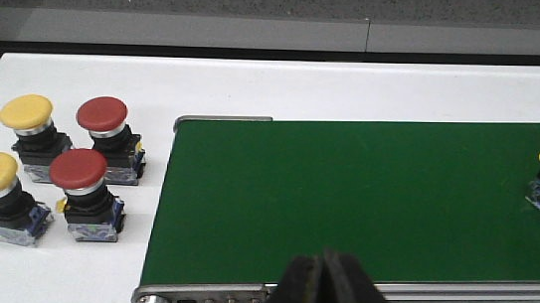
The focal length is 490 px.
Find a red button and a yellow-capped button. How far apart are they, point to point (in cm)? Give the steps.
Red button: pixel (100, 114), depth ≈ 38.8 cm
Yellow-capped button: pixel (7, 162), depth ≈ 35.0 cm
Offset in the image plane ≈ 6.3 cm
Depth offset = 38.8 - 35.0 = 3.8 cm
Total distance = √(offset in the image plane² + depth offset²) = √(6.3² + 3.8²) = 7.4 cm
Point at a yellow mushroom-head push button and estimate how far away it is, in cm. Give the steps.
Pixel: (25, 114)
Edge pixels: (13, 149), (55, 128)
Size in the image = √((55 - 13)² + (149 - 128)²) = 47 px
Actual size ≈ 3.9 cm
Depth = focal length × actual size / size in the image = 490 × 3.9 / 47 = 40.7 cm
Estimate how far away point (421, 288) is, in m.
0.311
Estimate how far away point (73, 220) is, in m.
0.374
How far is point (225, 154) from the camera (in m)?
0.376
